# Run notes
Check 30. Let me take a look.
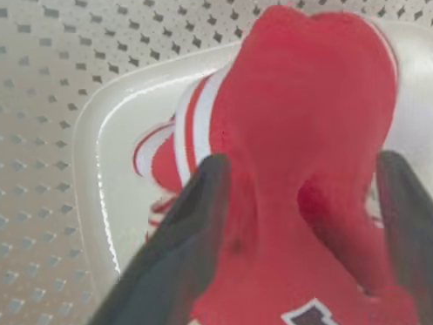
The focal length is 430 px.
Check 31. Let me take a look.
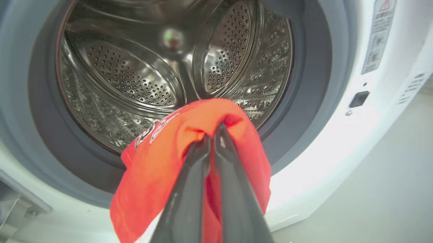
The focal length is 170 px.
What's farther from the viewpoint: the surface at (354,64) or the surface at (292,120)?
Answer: The surface at (292,120).
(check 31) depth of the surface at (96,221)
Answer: 24.2 centimetres.
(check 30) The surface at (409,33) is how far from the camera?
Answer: 25.0 centimetres.
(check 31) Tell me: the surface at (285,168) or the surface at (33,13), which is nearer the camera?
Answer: The surface at (33,13).
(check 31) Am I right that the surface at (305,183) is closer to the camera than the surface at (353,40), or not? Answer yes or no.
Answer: No.
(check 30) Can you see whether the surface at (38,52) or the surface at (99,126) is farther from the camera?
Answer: The surface at (99,126).
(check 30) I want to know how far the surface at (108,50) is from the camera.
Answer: 24.1 centimetres.
